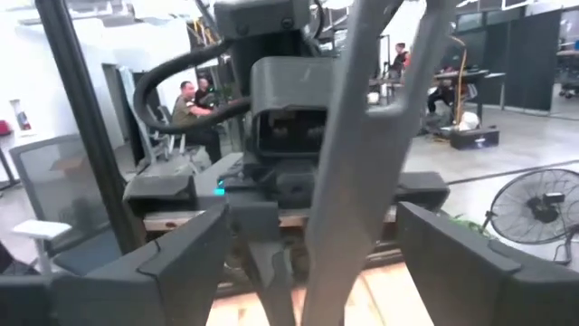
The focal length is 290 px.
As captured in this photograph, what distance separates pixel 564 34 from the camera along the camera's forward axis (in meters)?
4.41

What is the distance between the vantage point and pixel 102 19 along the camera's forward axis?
4784mm

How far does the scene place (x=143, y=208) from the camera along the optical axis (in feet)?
0.54

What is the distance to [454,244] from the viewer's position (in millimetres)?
75

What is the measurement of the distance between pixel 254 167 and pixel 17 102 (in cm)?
549.4

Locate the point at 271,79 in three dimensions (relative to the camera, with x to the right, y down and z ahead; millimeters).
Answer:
(-7, -41, 140)

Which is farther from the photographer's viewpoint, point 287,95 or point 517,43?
point 517,43

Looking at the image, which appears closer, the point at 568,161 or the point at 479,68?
the point at 568,161

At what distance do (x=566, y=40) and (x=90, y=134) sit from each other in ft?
20.68

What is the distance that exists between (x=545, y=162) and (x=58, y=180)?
447.1 centimetres

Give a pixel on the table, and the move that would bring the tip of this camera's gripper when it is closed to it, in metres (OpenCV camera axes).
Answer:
(240,311), offset (-0.112, 0.299, 0.524)

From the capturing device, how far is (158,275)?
0.190 feet

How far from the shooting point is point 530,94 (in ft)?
15.45

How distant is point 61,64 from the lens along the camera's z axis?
0.50 meters

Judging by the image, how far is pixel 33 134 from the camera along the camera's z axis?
13.950 feet

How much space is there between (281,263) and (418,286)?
70 mm

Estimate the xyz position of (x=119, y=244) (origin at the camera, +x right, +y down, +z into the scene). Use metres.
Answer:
(-0.346, 0.163, 0.602)

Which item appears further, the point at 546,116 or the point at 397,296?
the point at 546,116
